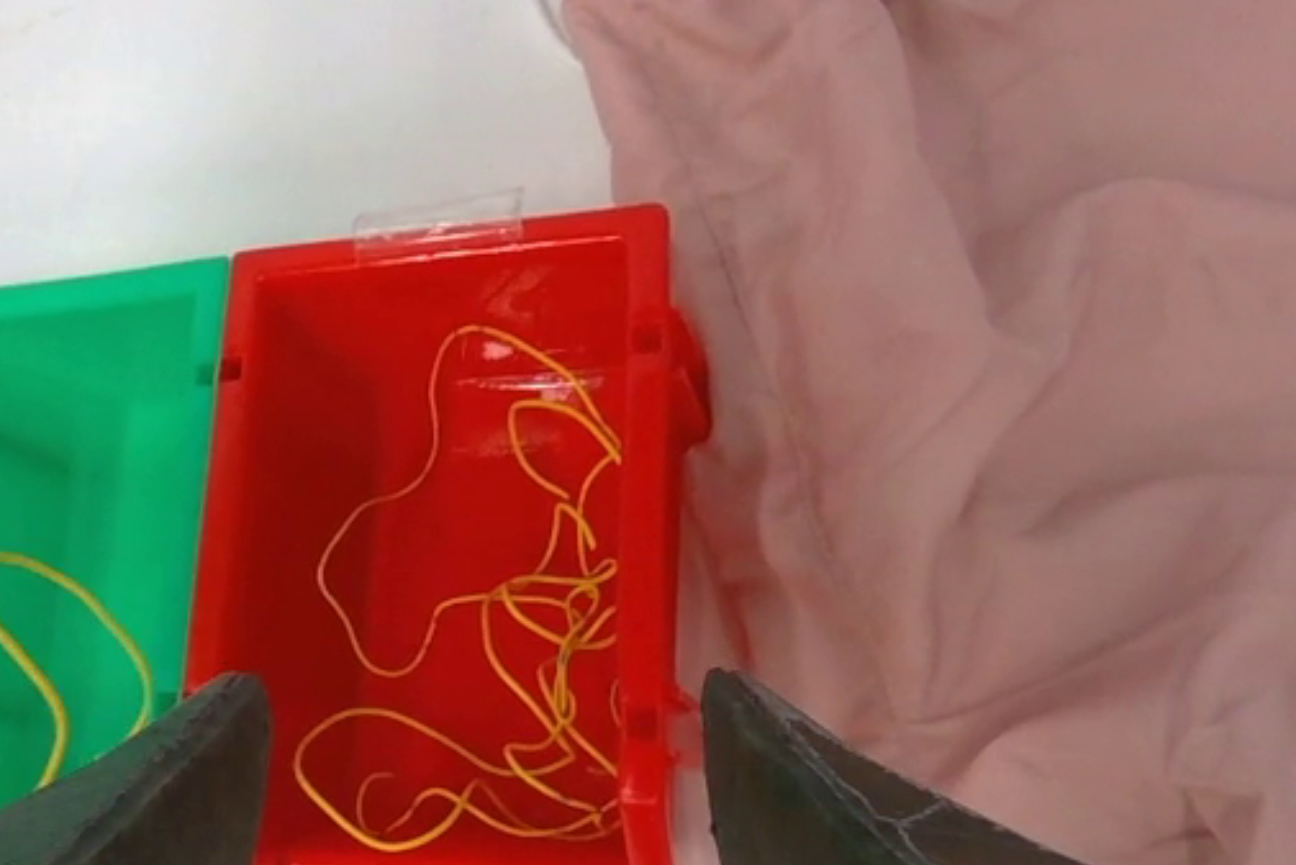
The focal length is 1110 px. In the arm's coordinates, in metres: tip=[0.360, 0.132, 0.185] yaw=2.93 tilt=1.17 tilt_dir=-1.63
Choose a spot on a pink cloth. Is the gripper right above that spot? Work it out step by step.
Pink cloth: at (1125, 204)
Going straight down, the gripper lands at: (639, 750)
Offset right in the picture ≈ 0.118 m
Offset up in the picture ≈ 0.133 m
Picture right, in the arm's axes = (cos(yaw), sin(yaw)) = (cos(2.93), sin(2.93)) = (-0.978, 0.210)
Picture up, in the arm's axes = (-sin(yaw), cos(yaw)) = (-0.210, -0.978)
Move = offset right * picture right + offset up * picture up = 0.118 * (-0.978, 0.210) + 0.133 * (-0.210, -0.978) = (-0.143, -0.105) m
New position = tip + move = (0.360, 0.132) + (-0.143, -0.105) = (0.217, 0.027) m
Distance to move = sqrt((-0.143)^2 + (-0.105)^2) = 0.177 m
Lined up (within 0.02 m)? 0.177 >= 0.02, so no
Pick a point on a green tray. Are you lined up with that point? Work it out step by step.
Green tray: at (37, 458)
Going straight down, the gripper lands at: (639, 750)
Offset right in the picture ≈ -0.224 m
Offset up in the picture ≈ 0.115 m
Picture right, in the arm's axes = (cos(yaw), sin(yaw)) = (cos(2.93), sin(2.93)) = (-0.978, 0.210)
Picture up, in the arm's axes = (-sin(yaw), cos(yaw)) = (-0.210, -0.978)
Move = offset right * picture right + offset up * picture up = -0.224 * (-0.978, 0.210) + 0.115 * (-0.210, -0.978) = (0.195, -0.160) m
New position = tip + move = (0.360, 0.132) + (0.195, -0.160) = (0.555, -0.028) m
Distance to move = sqrt(0.195^2 + (-0.160)^2) = 0.252 m
Lined up (within 0.02 m)? 0.252 >= 0.02, so no
